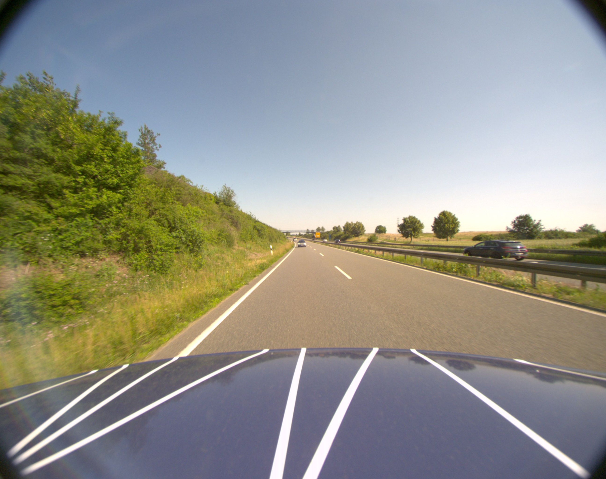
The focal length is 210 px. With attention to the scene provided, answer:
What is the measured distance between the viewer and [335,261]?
1594 cm

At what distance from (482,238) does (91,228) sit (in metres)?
76.0

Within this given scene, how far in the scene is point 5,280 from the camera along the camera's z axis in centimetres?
459

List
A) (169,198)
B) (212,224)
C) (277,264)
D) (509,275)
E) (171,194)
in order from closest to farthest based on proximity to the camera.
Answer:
(509,275)
(169,198)
(171,194)
(277,264)
(212,224)

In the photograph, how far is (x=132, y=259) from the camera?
308 inches

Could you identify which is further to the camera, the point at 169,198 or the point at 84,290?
the point at 169,198

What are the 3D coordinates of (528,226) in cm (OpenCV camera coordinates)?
(6126, -415, 5800)

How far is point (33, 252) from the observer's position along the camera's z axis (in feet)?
16.4

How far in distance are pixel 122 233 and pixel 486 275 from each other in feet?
45.7

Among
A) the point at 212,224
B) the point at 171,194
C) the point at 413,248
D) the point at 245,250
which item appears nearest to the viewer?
the point at 171,194

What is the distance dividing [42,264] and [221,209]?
23.1 metres

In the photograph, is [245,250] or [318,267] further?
[245,250]

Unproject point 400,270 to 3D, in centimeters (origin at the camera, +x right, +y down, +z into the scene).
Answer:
(494, 146, 1094)

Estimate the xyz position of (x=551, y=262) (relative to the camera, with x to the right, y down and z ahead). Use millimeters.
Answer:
(14373, 1212, 12383)

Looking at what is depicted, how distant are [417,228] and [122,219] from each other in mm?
59828

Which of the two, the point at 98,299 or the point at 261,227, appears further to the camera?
the point at 261,227

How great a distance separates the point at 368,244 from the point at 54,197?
55116 mm

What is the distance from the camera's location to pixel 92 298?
4.34m

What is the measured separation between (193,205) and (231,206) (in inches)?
774

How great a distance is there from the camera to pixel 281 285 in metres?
7.98

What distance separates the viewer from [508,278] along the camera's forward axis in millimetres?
7720

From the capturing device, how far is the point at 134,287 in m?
6.48

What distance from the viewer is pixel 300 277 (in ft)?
31.6
